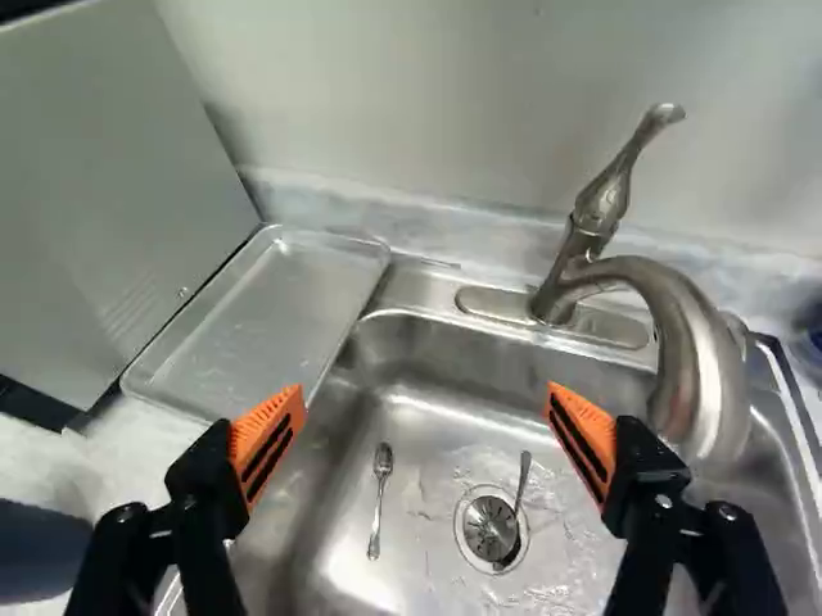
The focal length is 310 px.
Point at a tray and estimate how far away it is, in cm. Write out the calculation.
Pixel: (266, 326)
Edge pixels: (192, 412), (354, 238)
Apparent span = √((354 − 192)² + (412 − 238)²) = 238 px
Actual span ≈ 32.2 cm
Depth = focal length × actual span ÷ apparent span = 310 × 32.2 ÷ 238 = 41.9 cm
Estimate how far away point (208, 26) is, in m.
0.352
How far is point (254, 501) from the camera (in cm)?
13.0
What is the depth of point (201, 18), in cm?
34.7
